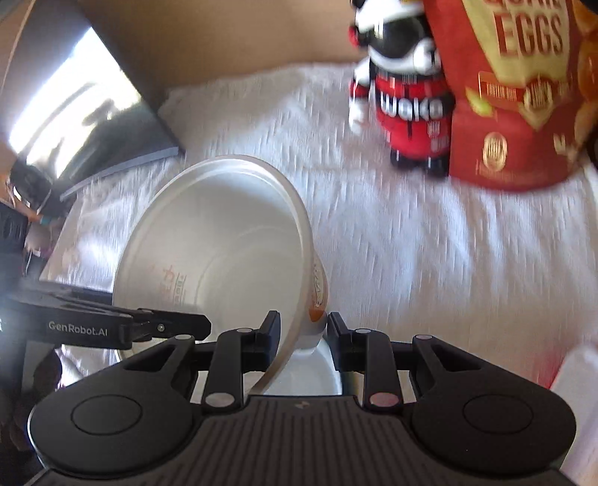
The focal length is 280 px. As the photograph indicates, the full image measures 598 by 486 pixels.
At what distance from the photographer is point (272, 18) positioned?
29.5cm

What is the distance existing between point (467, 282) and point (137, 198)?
55.1 cm

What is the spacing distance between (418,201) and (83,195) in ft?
2.723

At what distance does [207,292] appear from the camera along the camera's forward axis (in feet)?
0.552

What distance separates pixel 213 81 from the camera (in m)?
0.425

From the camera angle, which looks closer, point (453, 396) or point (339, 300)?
point (453, 396)

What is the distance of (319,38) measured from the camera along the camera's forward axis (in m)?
0.314

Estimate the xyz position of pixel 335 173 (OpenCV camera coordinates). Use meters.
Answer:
(0.044, -0.104, 0.373)

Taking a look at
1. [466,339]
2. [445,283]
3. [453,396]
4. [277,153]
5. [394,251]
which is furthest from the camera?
[277,153]

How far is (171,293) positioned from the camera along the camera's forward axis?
162mm

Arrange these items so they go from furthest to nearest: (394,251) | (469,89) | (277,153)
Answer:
(277,153), (394,251), (469,89)

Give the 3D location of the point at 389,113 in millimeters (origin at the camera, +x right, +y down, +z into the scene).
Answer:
(89, -140, 256)

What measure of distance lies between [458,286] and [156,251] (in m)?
0.278

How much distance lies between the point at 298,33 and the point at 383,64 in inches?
7.53

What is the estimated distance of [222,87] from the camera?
42.2 centimetres

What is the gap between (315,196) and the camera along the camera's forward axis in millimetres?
375

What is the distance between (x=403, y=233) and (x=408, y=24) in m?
0.225

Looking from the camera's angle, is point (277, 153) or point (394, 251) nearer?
point (394, 251)

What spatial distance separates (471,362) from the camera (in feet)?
0.210

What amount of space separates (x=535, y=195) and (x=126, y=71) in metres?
0.572

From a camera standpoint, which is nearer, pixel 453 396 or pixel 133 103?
pixel 453 396

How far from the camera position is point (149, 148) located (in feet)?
1.353

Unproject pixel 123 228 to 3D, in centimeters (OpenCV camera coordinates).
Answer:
(-35.5, -4.0, 46.8)
